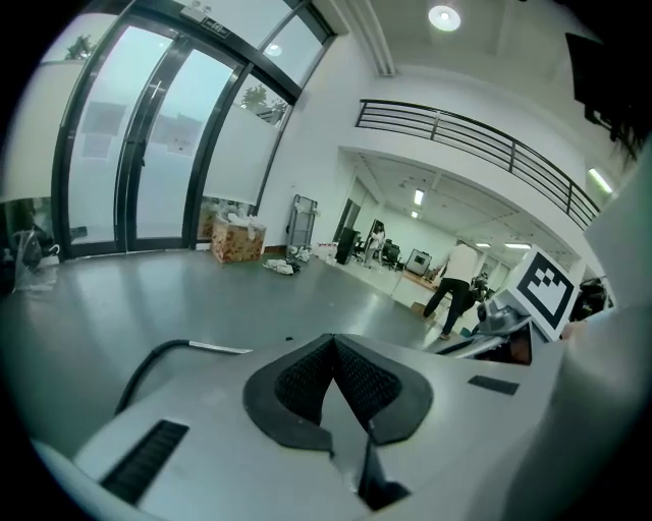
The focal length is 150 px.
Please determine how far apart pixel (235, 278) and pixel (363, 294) are. [feet]
=> 5.9 ft
How far is pixel (260, 219) from me, looking through this camera? [feet]
=> 7.3 ft
Tell me if pixel (235, 278) is beyond 10 ft from the camera.
=> no
Verify: pixel (283, 334) has smaller depth from the camera than pixel (234, 224).
=> yes
How much distance separates the camera from pixel (363, 294)? [feet]
=> 7.7 ft
Which is at a greater distance from the camera, pixel (351, 296) or pixel (304, 228)?
=> pixel (304, 228)
